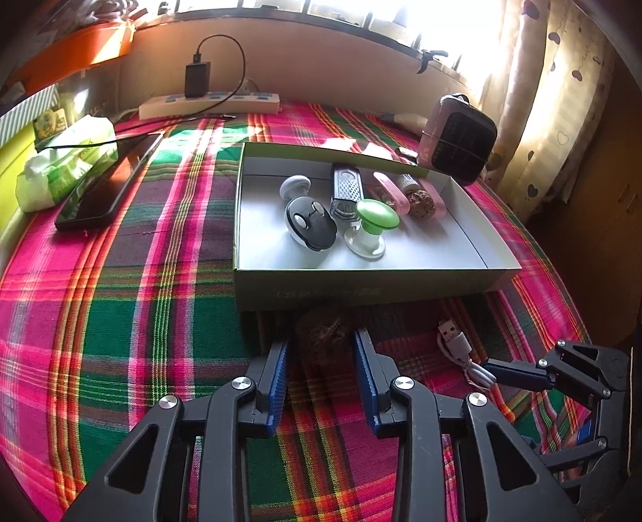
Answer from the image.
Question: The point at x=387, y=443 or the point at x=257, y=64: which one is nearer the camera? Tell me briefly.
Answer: The point at x=387, y=443, by the look of it.

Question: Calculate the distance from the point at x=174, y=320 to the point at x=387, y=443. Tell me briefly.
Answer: Close to 0.131 meters.

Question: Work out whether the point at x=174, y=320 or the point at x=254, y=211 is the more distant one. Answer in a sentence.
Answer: The point at x=254, y=211 is further away.

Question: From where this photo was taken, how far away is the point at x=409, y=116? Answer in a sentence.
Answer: It's about 0.459 meters away.

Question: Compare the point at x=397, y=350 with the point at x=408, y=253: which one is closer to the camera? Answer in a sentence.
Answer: The point at x=397, y=350 is nearer.

